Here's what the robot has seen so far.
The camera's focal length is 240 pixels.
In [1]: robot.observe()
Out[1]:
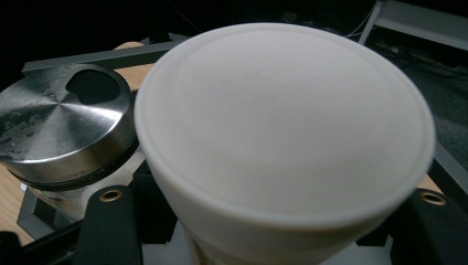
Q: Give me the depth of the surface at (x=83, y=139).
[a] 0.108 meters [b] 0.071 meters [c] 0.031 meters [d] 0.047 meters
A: [a] 0.108 meters
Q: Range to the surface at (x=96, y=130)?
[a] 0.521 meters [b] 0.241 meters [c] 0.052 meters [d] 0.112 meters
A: [d] 0.112 meters
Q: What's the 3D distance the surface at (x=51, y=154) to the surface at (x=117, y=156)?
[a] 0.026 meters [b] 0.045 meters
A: [a] 0.026 meters
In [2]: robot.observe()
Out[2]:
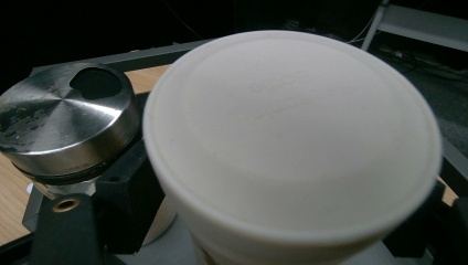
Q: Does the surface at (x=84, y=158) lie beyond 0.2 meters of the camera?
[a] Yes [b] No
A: [b] No
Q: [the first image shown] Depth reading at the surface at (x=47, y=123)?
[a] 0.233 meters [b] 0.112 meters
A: [b] 0.112 meters
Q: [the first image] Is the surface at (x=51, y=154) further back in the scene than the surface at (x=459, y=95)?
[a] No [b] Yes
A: [a] No
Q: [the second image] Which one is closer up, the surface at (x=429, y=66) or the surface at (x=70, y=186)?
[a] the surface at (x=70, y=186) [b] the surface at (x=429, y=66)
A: [a] the surface at (x=70, y=186)
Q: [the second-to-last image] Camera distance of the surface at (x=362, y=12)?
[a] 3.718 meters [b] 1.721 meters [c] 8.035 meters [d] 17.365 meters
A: [b] 1.721 meters
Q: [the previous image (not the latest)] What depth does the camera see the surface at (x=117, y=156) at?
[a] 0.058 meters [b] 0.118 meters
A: [b] 0.118 meters
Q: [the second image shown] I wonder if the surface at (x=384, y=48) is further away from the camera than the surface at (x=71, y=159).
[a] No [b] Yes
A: [b] Yes
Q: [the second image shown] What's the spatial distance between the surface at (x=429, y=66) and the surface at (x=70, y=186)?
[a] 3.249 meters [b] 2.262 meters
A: [b] 2.262 meters
